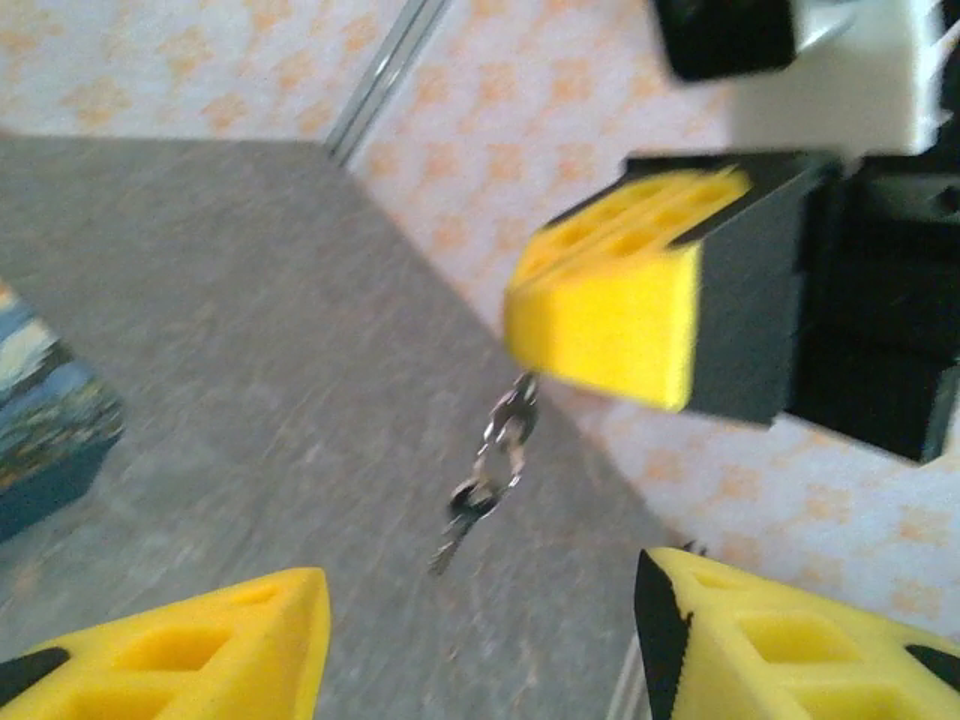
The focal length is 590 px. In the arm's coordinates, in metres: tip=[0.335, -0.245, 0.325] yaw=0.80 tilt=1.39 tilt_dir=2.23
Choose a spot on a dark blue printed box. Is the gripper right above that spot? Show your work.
Dark blue printed box: pixel (62, 420)
Spot straight below the gripper: below the picture
Offset right in the picture ≈ -0.095 m
Offset up in the picture ≈ 0.162 m
Picture right, in the arm's axes = (cos(yaw), sin(yaw)) = (cos(0.80), sin(0.80)) = (0.697, 0.717)
Picture up, in the arm's axes = (-sin(yaw), cos(yaw)) = (-0.717, 0.697)
Move = offset right * picture right + offset up * picture up = -0.095 * (0.697, 0.717) + 0.162 * (-0.717, 0.697) = (-0.182, 0.045) m
Target = tip + move = (0.335, -0.245) + (-0.182, 0.045) = (0.153, -0.200) m
Distance to move = sqrt((-0.182)^2 + 0.045^2) = 0.187 m
Lined up (within 0.02 m)? 0.187 >= 0.02, so no
